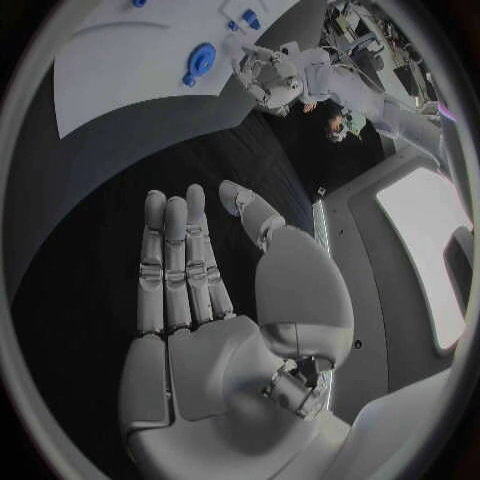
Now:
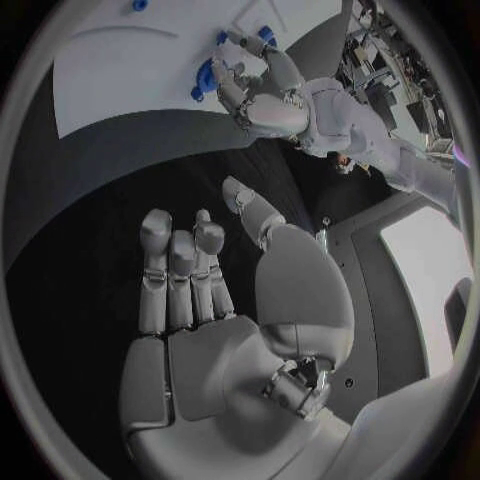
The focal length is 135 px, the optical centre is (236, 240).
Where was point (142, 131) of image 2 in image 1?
[139, 122]
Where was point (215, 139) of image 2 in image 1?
[207, 122]
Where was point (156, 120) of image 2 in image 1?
[152, 109]
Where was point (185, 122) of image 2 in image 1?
[179, 108]
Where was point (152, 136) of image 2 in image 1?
[149, 126]
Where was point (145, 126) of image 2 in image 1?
[142, 117]
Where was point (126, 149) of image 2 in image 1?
[125, 142]
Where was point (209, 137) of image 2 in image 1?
[201, 120]
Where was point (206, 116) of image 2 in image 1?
[198, 100]
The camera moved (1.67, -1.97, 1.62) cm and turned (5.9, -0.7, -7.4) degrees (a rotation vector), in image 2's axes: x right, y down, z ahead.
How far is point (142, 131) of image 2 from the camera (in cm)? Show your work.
In image 1: (139, 122)
Lens distortion: too large to triangulate
Depth ≈ 18.3 cm
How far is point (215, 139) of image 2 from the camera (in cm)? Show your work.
In image 1: (207, 122)
Lens distortion: too large to triangulate
Depth ≈ 42.2 cm
